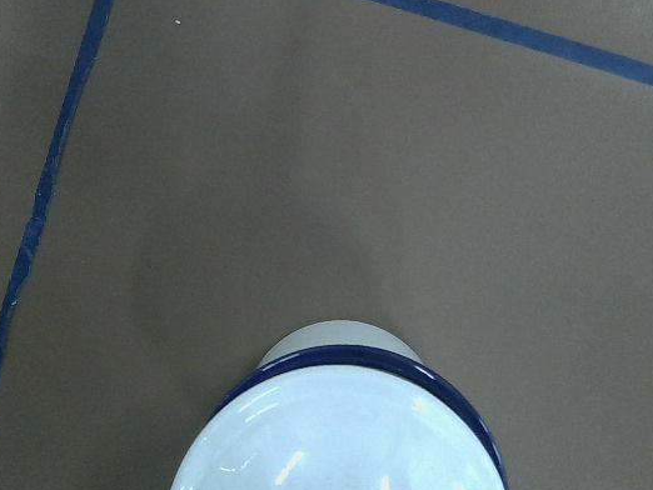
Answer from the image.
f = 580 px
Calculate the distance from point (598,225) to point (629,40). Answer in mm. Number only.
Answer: 92
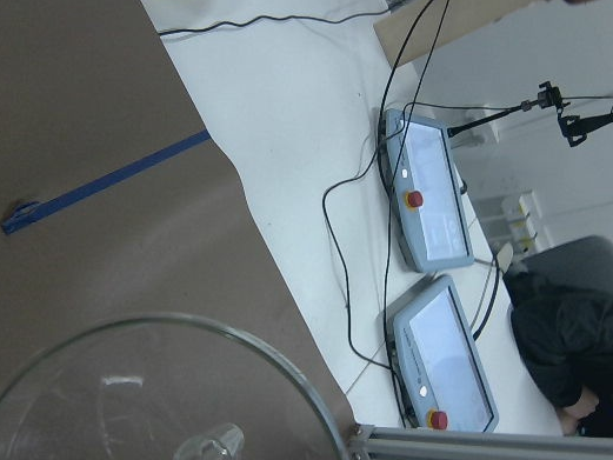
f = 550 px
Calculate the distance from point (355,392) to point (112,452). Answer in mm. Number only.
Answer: 622
